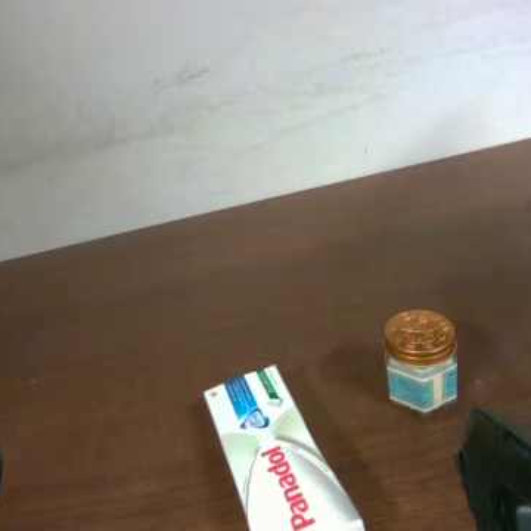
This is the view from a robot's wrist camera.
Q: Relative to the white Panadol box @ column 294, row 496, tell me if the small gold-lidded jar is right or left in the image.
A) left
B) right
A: B) right
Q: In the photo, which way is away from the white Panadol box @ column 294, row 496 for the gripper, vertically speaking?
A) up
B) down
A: A) up
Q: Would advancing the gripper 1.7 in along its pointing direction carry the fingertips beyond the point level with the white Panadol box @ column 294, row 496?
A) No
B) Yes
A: A) No
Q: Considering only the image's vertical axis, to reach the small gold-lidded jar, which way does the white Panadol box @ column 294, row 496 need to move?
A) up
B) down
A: A) up
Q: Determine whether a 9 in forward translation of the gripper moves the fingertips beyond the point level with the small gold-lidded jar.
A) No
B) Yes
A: B) Yes
